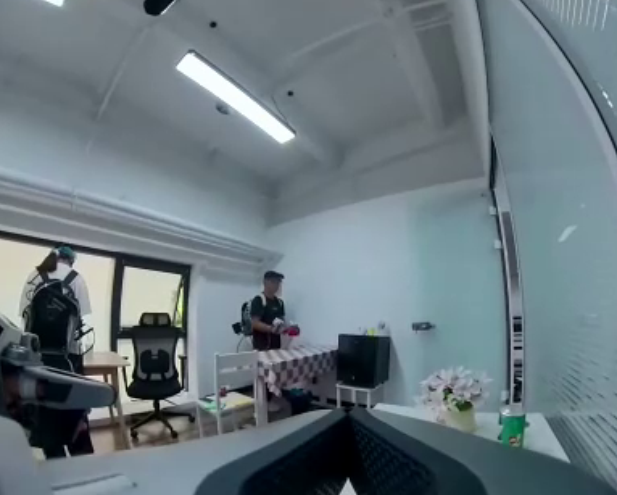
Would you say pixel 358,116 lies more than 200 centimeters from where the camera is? Yes.
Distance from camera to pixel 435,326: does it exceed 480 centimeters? No.
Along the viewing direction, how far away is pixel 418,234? 249 centimeters.
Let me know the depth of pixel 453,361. 190 centimeters.
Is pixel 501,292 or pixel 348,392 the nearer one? Pixel 501,292.
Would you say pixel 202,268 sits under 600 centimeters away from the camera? Yes.
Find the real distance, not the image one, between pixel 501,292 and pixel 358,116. 269 centimeters.
